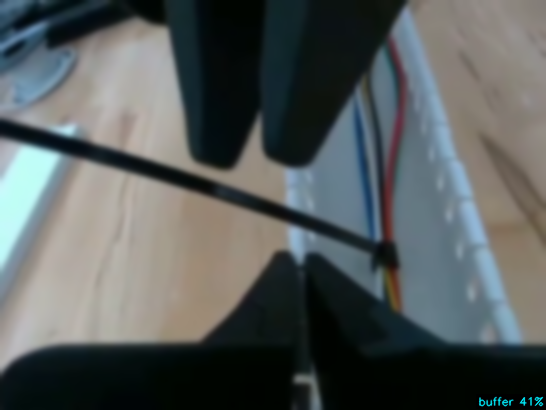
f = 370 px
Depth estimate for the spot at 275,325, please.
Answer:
6.4 cm
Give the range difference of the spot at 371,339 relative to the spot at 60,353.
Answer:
2.6 cm
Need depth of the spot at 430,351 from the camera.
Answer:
4.0 cm
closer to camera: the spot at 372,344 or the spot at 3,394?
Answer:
the spot at 3,394
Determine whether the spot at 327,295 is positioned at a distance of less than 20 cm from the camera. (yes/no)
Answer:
yes
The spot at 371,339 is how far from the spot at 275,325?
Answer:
1.6 cm
